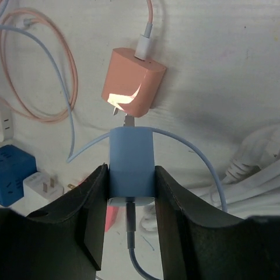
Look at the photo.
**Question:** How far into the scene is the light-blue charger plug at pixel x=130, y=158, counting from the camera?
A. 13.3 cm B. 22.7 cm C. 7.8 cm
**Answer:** A

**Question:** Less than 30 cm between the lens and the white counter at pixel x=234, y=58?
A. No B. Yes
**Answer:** B

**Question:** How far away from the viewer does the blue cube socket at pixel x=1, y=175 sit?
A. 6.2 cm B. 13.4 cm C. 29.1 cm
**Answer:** C

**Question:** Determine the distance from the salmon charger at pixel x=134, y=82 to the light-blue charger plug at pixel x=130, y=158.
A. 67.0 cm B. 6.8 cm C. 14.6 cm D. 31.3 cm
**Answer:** B

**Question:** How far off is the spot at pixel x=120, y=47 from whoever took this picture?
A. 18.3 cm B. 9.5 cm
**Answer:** A

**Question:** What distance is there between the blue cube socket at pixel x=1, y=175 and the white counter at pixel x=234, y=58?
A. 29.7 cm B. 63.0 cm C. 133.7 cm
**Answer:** A

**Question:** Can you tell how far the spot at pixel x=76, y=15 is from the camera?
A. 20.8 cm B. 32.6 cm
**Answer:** A

